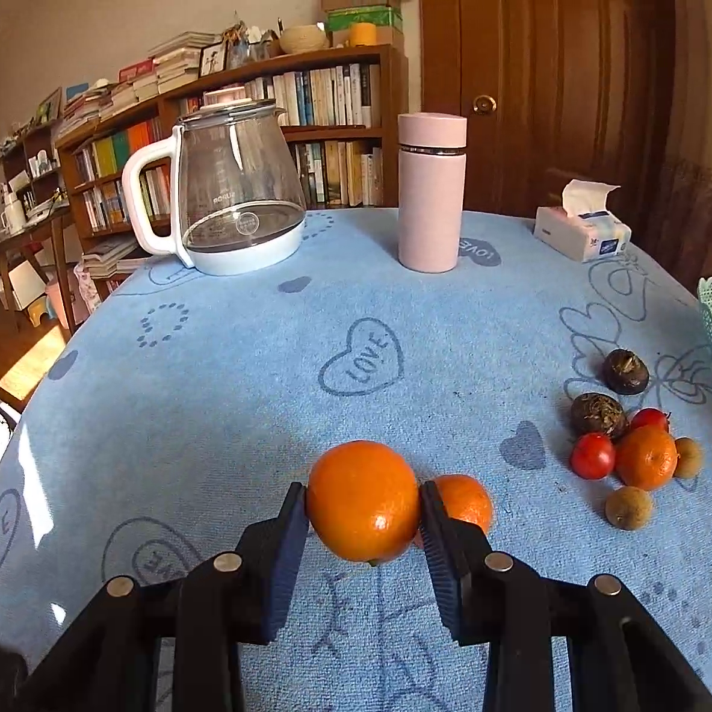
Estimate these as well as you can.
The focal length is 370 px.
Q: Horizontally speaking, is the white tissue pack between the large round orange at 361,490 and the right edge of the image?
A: yes
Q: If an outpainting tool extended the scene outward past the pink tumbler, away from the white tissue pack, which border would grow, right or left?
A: left
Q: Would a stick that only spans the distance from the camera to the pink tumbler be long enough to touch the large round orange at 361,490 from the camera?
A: yes
